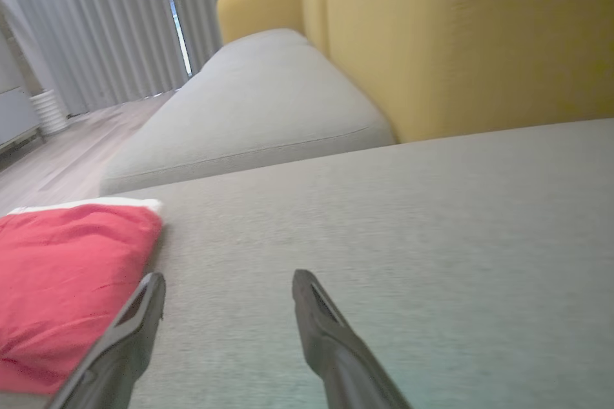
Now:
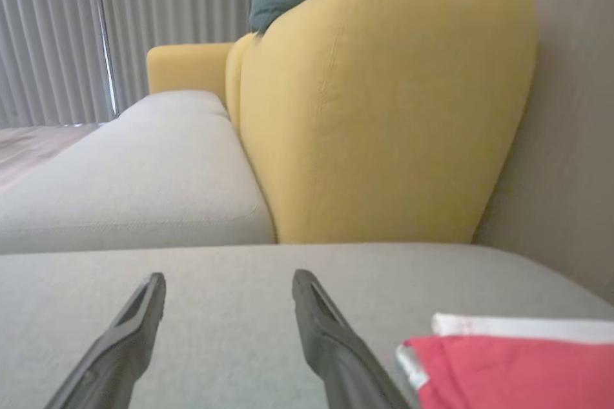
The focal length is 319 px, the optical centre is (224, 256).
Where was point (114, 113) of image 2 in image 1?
[189, 74]
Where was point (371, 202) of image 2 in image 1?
[528, 81]
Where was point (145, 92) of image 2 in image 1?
[218, 45]
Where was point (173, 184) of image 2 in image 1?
[282, 109]
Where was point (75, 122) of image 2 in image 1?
[155, 92]
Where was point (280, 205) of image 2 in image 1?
[405, 110]
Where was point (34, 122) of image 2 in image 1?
[119, 99]
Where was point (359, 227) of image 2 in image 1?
[512, 114]
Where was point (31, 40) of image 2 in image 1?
[105, 18]
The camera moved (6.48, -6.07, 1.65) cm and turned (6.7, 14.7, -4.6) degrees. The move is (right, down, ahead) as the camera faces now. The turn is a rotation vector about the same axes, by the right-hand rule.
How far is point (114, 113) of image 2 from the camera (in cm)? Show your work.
Match in image 1: (189, 74)
Lens distortion: small
Without the rotation = (189, 74) rotated by (-6.7, -14.7, 4.6) degrees = (120, 107)
Shift in x = 120 − 114 = 6 px, too small to triangulate
Depth by eye ≈ 337.3 cm
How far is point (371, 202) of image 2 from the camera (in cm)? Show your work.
Match in image 1: (528, 81)
Lens distortion: too large to triangulate
Depth by eye ≈ 45.5 cm
